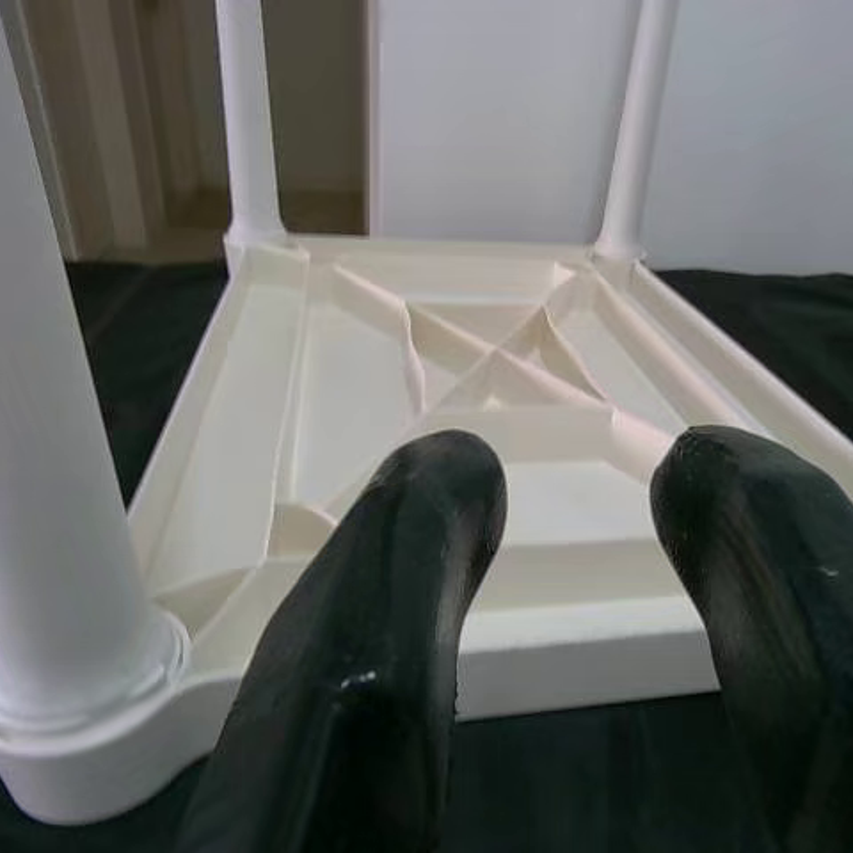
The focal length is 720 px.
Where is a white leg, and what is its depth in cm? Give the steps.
Pixel: (256, 223)
Endpoints: (227, 122), (271, 120)
Apparent size = √((271 - 227)² + (122 - 120)²) = 44 px
True size ≈ 3.2 cm
Distance from the camera = focal length × true size / apparent size = 720 × 3.2 / 44 = 52.4 cm
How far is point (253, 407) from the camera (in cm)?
36.1
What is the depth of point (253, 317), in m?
0.469
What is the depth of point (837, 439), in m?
0.377
